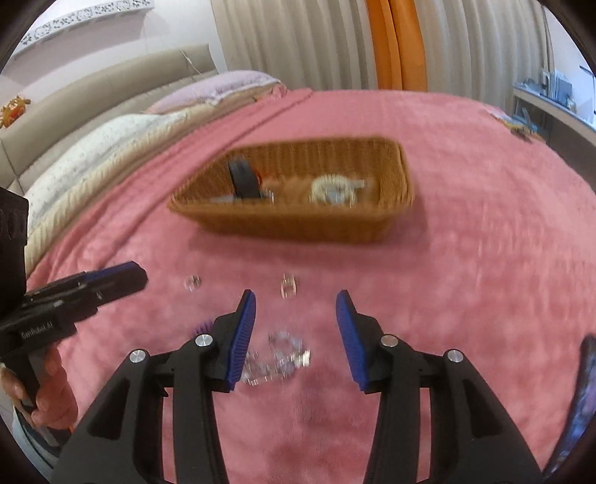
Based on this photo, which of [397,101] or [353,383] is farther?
[397,101]

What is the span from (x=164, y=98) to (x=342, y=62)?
1399 mm

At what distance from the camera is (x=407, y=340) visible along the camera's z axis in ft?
0.49

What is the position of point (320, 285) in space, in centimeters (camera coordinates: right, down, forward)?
(2.1, 3.8, 20.3)

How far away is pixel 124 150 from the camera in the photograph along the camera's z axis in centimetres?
48.2

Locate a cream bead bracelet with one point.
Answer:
(332, 188)

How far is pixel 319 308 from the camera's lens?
0.611ft

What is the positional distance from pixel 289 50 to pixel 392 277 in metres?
2.12

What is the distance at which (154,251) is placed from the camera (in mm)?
292

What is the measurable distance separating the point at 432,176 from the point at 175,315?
38.6cm

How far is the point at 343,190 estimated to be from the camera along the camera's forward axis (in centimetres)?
25.9

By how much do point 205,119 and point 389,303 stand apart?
87.1 centimetres

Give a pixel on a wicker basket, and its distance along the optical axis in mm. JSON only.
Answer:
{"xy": [298, 227], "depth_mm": 224}

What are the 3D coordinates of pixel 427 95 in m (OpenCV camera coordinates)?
(0.673, -0.760, 0.866)

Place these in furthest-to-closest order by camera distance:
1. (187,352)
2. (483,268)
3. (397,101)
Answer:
(397,101), (483,268), (187,352)

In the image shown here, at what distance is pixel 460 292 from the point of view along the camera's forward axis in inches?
6.38

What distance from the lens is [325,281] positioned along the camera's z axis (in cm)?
20.5

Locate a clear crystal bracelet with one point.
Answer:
(278, 357)

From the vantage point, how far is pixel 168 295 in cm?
22.6
